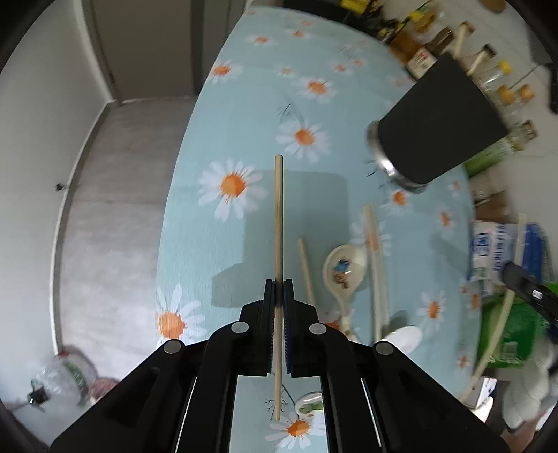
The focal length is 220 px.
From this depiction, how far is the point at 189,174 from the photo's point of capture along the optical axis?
0.592 ft

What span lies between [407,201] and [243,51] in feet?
1.065

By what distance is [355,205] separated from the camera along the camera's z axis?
21.3 centimetres

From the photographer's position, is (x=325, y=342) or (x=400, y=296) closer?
(x=325, y=342)

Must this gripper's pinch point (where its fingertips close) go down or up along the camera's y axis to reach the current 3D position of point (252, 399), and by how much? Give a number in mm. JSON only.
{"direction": "down", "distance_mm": 111}

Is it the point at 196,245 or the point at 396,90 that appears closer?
the point at 196,245

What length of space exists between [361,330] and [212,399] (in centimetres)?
17.7

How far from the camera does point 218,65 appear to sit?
22.4 cm

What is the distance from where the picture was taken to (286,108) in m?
0.225

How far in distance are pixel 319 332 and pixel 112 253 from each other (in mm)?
1219

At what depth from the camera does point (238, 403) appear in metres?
0.142

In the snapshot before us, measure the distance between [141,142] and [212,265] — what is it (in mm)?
1333

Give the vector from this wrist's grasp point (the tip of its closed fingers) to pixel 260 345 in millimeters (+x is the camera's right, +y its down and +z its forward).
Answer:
(-8, 8, -56)

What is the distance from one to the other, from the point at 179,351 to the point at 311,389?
6.08 inches

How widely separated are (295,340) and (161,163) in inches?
50.09

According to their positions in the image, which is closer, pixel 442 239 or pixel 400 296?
pixel 400 296

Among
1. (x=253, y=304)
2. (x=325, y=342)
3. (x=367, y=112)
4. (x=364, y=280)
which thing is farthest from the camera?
(x=367, y=112)

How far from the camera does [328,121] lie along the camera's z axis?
0.235 metres

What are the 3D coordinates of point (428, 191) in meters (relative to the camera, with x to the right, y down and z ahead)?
(0.213, -0.061, 0.253)

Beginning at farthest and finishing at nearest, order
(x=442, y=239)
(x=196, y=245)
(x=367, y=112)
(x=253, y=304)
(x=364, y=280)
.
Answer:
(x=367, y=112) > (x=442, y=239) > (x=364, y=280) > (x=196, y=245) > (x=253, y=304)

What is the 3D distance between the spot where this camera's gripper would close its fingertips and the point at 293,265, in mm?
55

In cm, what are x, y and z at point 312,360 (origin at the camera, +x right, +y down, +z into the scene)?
(1.2, 4.7, 6.9)

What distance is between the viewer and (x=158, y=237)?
97.1 centimetres

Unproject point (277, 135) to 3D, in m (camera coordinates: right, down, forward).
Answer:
(-0.003, -0.104, 0.212)

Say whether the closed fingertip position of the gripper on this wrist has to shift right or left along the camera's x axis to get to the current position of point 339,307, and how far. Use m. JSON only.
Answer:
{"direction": "right", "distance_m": 0.054}

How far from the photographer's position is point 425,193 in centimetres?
25.0

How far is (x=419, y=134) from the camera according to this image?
17.4cm
